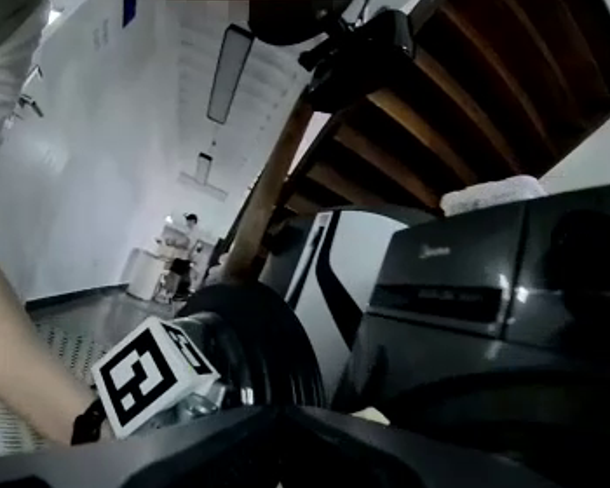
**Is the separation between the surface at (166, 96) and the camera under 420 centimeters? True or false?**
True.

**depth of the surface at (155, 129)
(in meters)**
Looks like 2.679 meters.

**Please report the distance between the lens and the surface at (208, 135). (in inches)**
Maybe 140.2 inches.

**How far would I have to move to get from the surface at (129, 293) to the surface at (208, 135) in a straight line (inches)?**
Roughly 106.4 inches in a straight line.

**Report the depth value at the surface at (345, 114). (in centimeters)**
134.9 centimeters.

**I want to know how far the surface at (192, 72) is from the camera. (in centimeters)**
Estimated at 244.6 centimeters.

